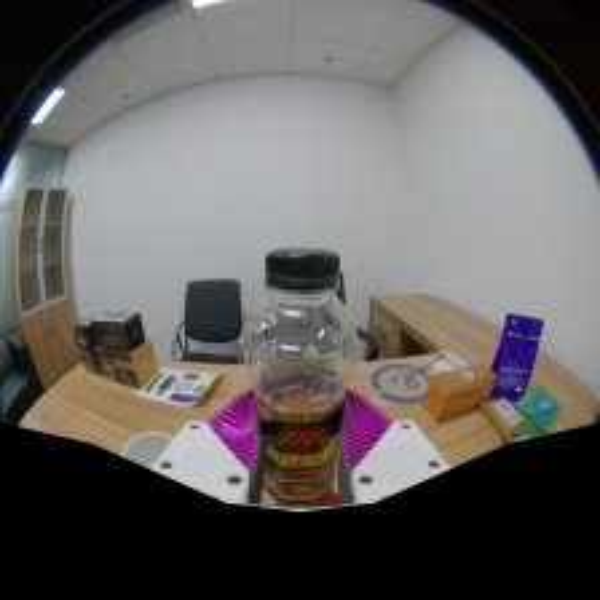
<question>Tell me if the black office chair at pixel (210, 317) is farther away than the small dark box at pixel (113, 341). Reply YES or NO.</question>
<answer>YES</answer>
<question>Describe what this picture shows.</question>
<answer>A fisheye view of a small white-walled office shows a gripper holding a clear bottle over a wooden table with boxes, packages and papers, with a chair and a cabinet behind.</answer>
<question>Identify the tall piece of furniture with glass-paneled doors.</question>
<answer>It is a wooden cabinet with shelves inside.</answer>
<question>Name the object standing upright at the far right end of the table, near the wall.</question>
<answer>It is a purple pouch-style package.</answer>
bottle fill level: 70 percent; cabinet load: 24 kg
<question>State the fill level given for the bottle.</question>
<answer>The bottle's fill level is given as 70 percent.</answer>
